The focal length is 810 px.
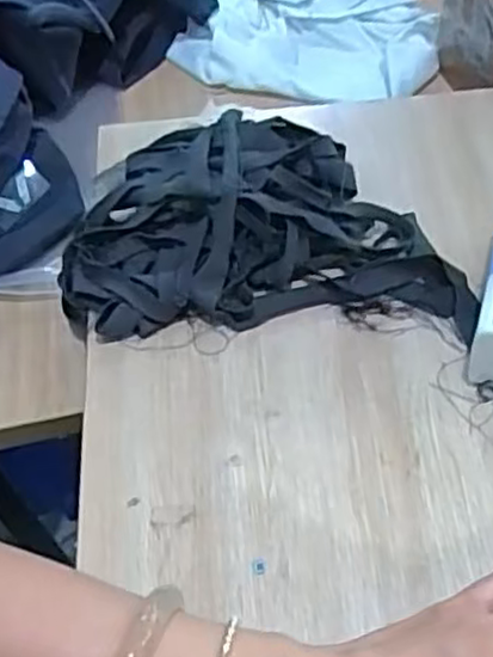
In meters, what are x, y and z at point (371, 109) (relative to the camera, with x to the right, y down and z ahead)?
(0.099, -0.171, 0.634)

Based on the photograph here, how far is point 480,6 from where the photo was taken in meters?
0.648

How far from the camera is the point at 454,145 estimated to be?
24.47 inches

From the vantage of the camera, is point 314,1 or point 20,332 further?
point 314,1

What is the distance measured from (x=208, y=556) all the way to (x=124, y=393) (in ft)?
0.394

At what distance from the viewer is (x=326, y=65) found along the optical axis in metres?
0.750

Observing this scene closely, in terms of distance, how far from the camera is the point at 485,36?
2.158ft

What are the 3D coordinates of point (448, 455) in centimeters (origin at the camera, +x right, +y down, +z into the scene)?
(11.8, 7.5, 46.5)

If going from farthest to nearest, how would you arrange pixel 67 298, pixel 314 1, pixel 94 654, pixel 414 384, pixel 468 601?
pixel 314 1 > pixel 67 298 > pixel 414 384 > pixel 468 601 > pixel 94 654

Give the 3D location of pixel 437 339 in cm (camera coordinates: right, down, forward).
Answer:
(12.1, 0.7, 50.6)

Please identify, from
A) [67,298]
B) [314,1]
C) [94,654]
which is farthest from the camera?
[314,1]

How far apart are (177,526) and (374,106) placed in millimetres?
364

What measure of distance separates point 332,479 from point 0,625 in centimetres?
20.9

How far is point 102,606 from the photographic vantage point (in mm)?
323

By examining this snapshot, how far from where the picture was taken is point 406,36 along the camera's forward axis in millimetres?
726

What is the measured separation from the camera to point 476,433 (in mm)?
471

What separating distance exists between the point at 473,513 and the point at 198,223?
0.249m

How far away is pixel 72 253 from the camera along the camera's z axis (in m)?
0.563

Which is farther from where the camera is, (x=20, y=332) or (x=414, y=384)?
(x=20, y=332)

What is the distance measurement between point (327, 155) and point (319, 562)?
10.52 inches

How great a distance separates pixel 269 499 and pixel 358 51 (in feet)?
1.521

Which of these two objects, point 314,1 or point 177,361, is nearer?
point 177,361

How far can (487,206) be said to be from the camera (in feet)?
2.000
